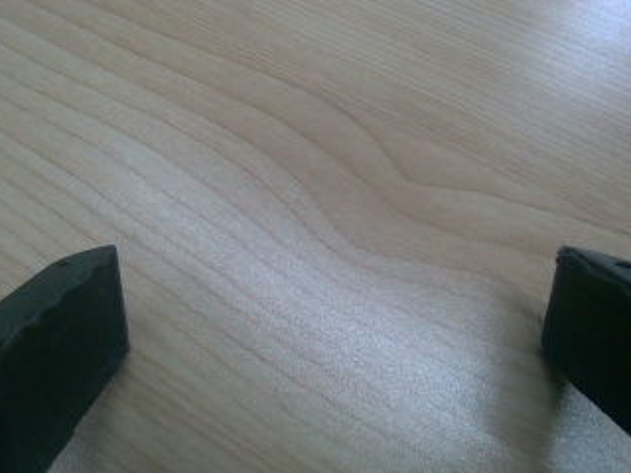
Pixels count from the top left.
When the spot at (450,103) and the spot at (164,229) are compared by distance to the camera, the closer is the spot at (164,229).
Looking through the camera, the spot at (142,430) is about 89 mm away.
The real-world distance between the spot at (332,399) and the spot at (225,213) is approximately 53 mm.
